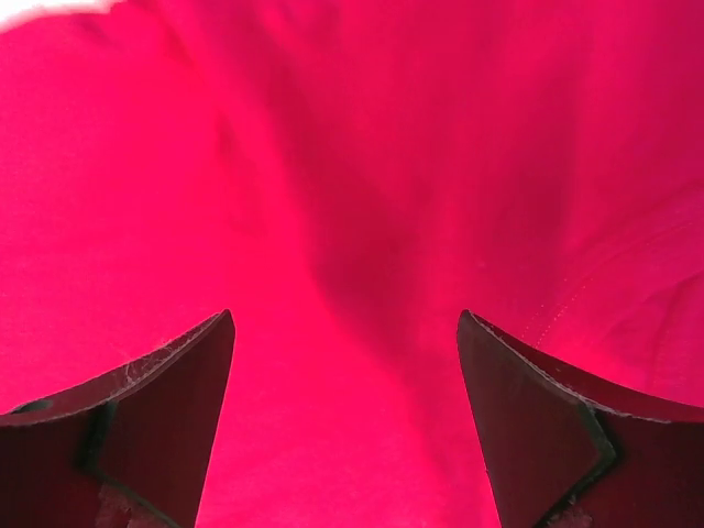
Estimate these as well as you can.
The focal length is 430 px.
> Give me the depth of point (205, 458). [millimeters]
around 120 millimetres
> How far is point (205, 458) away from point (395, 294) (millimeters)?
around 94 millimetres
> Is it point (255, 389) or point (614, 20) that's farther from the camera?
point (255, 389)
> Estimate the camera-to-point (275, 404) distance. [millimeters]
around 205 millimetres
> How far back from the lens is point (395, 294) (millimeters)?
around 179 millimetres
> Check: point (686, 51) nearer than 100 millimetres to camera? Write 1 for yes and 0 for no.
0
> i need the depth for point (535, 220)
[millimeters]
around 159 millimetres
